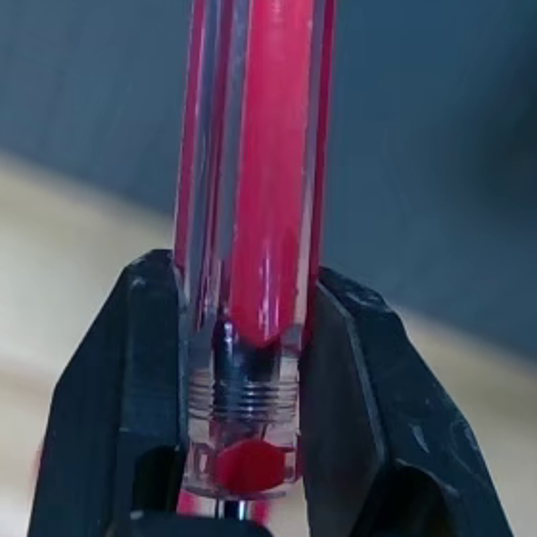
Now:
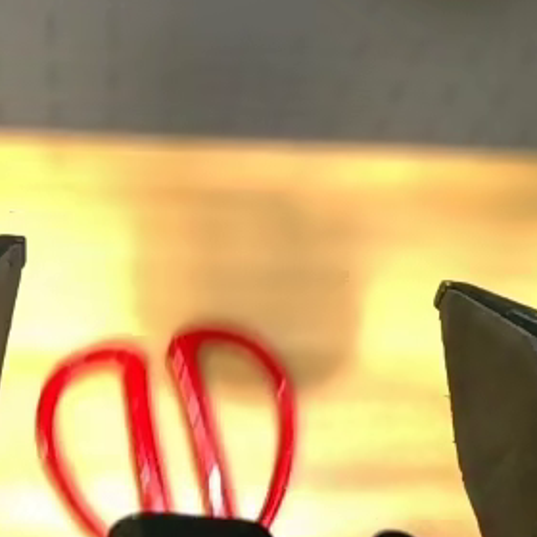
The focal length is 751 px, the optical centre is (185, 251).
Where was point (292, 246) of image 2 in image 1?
hidden
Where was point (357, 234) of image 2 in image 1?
hidden
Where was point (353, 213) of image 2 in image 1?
hidden
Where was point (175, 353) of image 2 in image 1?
hidden
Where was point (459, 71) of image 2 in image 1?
[482, 267]
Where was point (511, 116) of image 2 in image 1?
[509, 320]
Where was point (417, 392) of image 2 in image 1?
hidden
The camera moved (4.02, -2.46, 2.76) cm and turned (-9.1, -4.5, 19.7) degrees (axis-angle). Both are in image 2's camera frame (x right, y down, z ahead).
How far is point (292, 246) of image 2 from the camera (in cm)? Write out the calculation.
Same point in image 1: hidden, so can't triangulate
Estimated depth: about 32.1 cm
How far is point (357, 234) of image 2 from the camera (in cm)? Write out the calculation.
Same point in image 1: hidden, so can't triangulate
Estimated depth: about 32.3 cm
